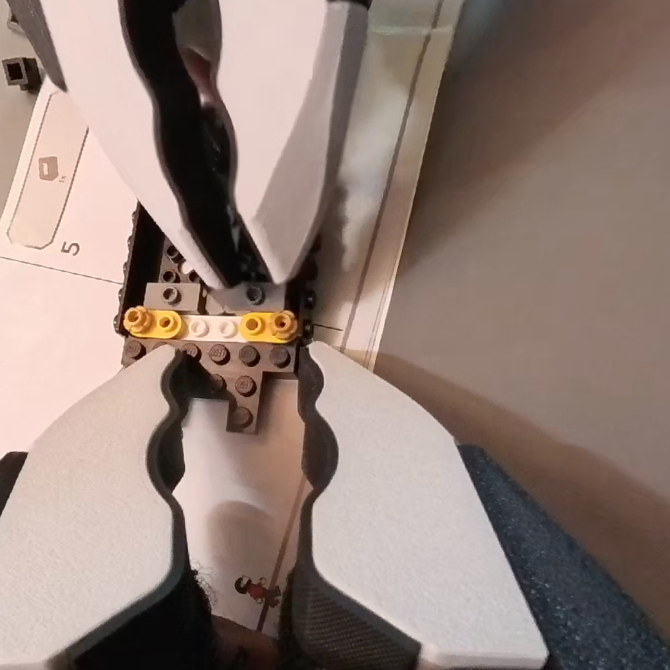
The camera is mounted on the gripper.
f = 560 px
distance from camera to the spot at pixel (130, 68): 11.5 cm
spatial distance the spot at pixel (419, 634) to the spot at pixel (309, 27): 9.7 cm
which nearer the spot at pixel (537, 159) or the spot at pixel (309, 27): The spot at pixel (309, 27)
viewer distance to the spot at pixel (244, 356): 14.3 cm
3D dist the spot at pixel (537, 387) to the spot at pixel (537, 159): 6.4 cm
